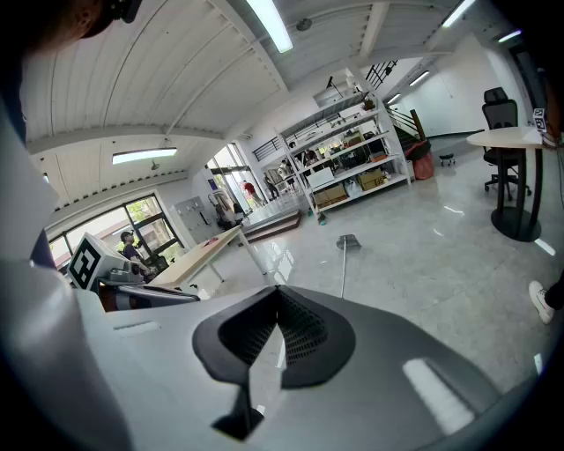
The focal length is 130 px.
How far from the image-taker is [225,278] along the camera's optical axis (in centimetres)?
209.0

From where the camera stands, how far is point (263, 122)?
6223 mm

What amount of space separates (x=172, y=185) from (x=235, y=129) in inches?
98.48

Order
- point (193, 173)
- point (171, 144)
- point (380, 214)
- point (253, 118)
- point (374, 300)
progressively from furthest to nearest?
point (193, 173) → point (253, 118) → point (171, 144) → point (380, 214) → point (374, 300)

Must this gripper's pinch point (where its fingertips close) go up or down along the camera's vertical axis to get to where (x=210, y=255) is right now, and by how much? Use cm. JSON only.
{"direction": "down", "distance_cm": 20.4}

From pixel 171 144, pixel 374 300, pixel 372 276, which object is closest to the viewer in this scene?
pixel 374 300

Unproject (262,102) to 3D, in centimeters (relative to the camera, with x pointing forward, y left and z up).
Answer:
(240.8, 40.6, 275.0)

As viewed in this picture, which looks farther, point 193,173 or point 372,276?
point 193,173

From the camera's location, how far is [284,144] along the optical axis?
214.4 cm

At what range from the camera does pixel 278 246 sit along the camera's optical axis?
2.280m

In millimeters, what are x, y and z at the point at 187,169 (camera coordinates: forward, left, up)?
(3762, 3094, 1808)

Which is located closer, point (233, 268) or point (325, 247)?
point (325, 247)

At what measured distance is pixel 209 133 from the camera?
2.537 m

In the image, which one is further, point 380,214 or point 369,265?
point 380,214

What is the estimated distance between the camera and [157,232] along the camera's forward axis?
112.29 inches

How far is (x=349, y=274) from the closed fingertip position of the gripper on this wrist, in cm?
117.7

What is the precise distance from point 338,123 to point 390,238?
2246 millimetres

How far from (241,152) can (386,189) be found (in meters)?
6.819

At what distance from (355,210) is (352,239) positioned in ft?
3.570

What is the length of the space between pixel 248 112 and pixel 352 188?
287.4 centimetres

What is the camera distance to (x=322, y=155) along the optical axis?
2.181 m

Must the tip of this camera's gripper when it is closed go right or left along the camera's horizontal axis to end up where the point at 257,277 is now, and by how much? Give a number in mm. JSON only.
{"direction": "left", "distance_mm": 292}

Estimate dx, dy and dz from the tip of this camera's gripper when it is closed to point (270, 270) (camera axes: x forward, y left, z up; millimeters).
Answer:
(1594, 113, -569)

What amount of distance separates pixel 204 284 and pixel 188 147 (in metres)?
3.185

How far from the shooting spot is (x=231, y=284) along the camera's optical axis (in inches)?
71.35

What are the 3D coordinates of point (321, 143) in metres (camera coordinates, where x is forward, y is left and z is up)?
(2.443, -0.844, 1.657)

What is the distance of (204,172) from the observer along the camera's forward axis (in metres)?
4.541
